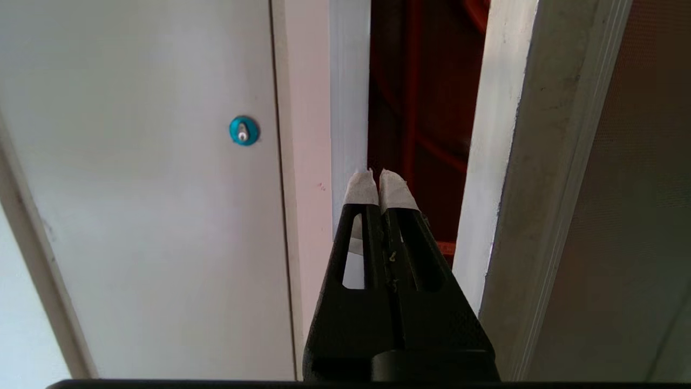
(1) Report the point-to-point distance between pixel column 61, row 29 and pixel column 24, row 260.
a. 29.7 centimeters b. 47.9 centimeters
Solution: b
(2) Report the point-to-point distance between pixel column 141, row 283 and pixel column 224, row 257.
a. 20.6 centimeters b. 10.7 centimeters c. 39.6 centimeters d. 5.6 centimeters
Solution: a
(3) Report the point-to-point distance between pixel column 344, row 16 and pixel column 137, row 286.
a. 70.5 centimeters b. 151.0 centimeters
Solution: a
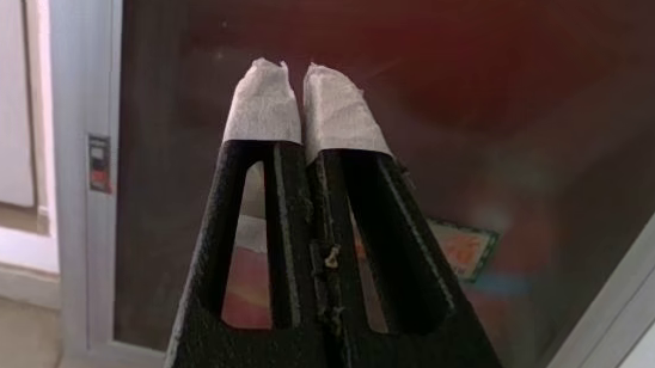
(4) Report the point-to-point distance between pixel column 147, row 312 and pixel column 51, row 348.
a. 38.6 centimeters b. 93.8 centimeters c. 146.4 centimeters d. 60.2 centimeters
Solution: a
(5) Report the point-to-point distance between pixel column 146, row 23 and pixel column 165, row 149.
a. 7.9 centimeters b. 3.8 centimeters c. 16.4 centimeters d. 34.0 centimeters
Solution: c
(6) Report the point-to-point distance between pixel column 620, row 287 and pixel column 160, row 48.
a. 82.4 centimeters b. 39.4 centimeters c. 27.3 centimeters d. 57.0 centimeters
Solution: d
